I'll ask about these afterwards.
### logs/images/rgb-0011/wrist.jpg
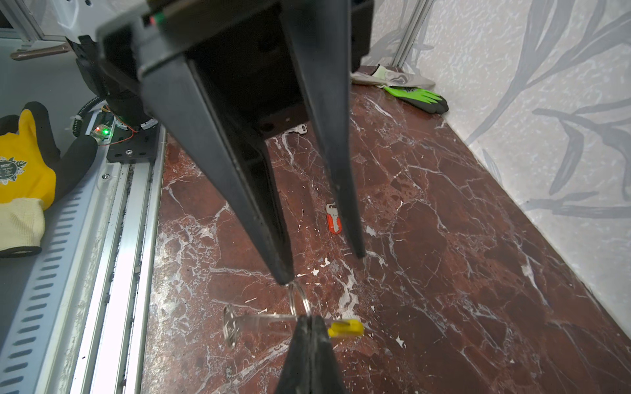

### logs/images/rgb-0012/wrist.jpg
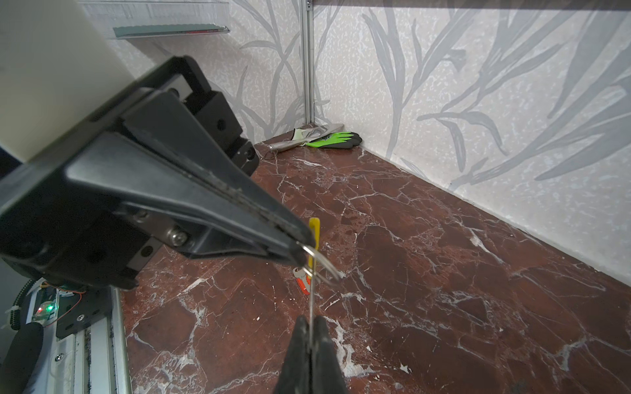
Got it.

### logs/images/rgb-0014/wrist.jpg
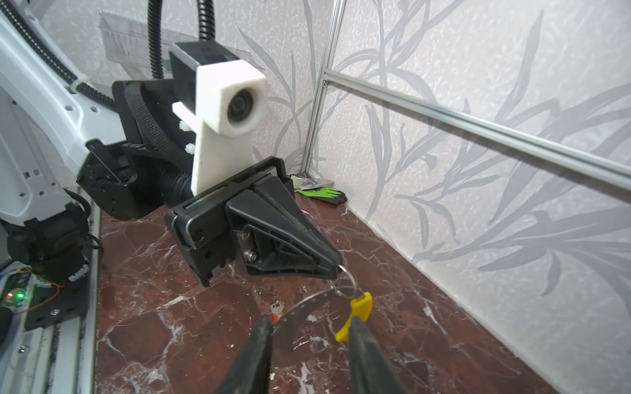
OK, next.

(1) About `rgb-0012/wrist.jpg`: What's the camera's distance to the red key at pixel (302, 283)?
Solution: 40.2 cm
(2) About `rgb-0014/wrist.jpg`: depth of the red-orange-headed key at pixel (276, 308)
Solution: 46.0 cm
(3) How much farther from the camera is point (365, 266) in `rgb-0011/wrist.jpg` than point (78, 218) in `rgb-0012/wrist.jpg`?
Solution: 27.3 cm
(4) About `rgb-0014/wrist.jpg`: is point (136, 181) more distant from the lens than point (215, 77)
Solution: yes
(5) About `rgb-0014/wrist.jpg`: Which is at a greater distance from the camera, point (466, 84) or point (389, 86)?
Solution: point (389, 86)
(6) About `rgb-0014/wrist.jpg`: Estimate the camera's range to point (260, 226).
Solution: 14.5 cm
